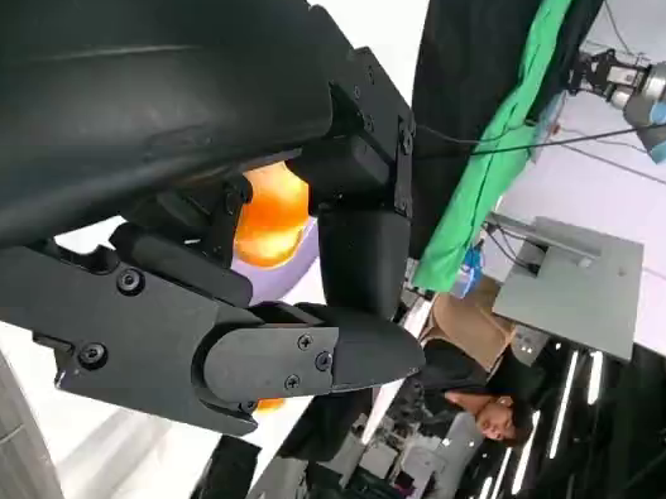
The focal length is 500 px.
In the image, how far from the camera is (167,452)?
416 millimetres

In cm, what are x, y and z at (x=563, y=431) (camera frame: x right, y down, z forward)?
(223.4, 177.5, 470.6)

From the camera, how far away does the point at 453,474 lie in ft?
16.976

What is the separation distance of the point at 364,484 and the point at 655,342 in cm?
366.5

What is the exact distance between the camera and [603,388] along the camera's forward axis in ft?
14.855

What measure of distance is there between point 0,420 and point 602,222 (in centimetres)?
218.6

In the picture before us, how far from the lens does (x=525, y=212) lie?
2250 millimetres

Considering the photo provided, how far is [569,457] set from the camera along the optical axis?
4635 mm

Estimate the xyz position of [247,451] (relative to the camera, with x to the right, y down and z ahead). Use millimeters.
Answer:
(-47, 112, 270)

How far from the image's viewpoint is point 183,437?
0.432 m

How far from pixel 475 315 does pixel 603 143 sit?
3.531 ft

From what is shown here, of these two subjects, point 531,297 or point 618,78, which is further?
point 531,297

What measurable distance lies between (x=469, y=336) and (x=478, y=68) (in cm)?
78.4

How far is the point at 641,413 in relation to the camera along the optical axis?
12.596 feet

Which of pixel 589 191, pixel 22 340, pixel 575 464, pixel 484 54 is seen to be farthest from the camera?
pixel 575 464

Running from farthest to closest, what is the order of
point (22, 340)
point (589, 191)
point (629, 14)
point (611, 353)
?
point (589, 191), point (629, 14), point (611, 353), point (22, 340)

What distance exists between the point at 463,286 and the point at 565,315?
275mm

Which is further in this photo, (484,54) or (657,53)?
(657,53)

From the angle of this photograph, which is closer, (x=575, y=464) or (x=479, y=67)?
(x=479, y=67)

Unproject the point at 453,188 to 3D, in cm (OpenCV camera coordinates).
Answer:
(21.8, -11.0, 90.7)

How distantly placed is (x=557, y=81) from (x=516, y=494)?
4.935 metres

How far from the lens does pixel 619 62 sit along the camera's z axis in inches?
42.55

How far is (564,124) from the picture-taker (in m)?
1.964
